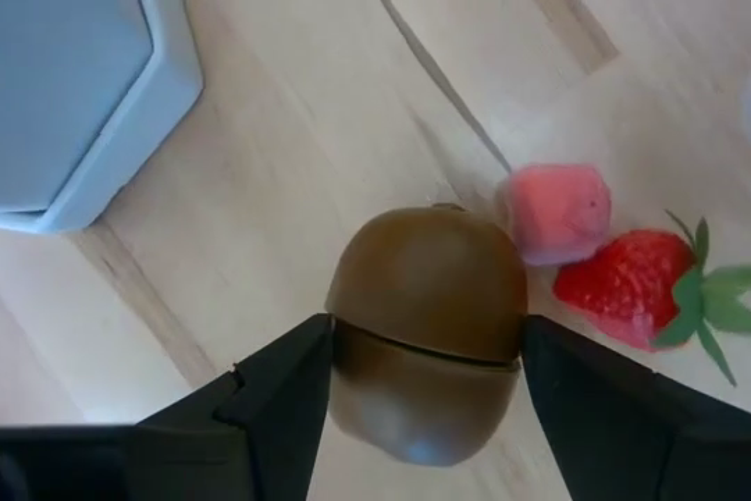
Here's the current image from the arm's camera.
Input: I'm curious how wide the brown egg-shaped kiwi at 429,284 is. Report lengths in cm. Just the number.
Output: 4.6
